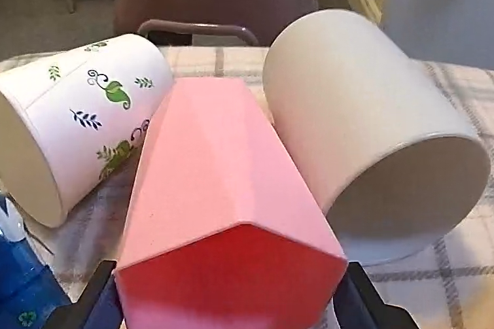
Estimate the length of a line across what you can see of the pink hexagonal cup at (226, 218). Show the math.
Actual span ≈ 5.9 cm
Endpoints: (132, 197), (337, 243)
Span in the image = √((337 − 132)² + (243 − 197)²) = 210 px
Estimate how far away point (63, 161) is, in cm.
13.6
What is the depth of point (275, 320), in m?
0.114
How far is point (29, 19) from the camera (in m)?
1.582
